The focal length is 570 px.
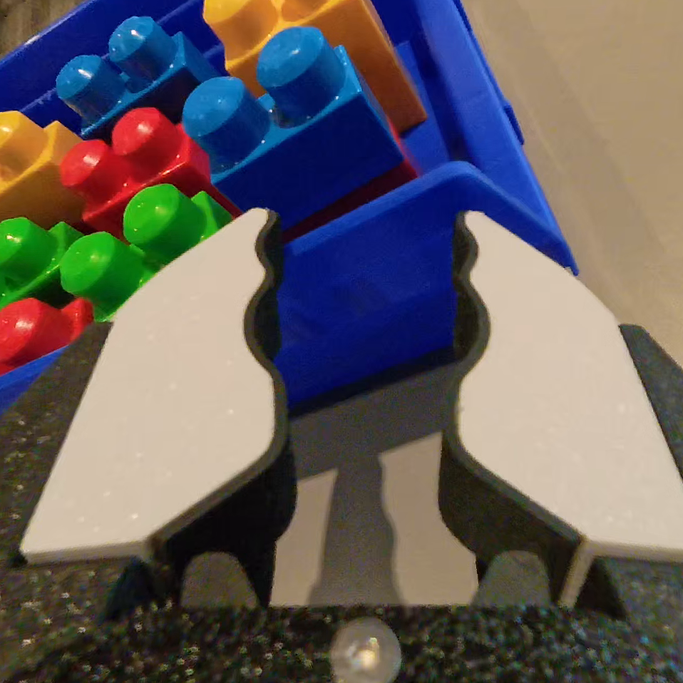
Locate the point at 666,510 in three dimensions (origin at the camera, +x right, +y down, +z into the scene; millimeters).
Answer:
(38, 19, 68)

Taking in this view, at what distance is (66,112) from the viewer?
32.0 centimetres

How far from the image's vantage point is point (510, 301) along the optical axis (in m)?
0.098

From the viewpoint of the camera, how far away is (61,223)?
26.5 centimetres

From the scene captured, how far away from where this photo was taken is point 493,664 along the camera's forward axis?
2.09 inches

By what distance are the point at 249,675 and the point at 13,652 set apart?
2.3 centimetres

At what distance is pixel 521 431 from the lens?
0.252 ft

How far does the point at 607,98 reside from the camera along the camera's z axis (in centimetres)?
22.4

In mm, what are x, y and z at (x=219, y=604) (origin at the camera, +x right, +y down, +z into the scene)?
(-12, 25, 61)

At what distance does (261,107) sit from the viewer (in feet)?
0.595

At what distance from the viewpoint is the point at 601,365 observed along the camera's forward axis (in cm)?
8.5

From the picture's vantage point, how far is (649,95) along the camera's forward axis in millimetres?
215

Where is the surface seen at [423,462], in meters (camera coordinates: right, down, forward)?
(0.030, 0.040, 0.209)
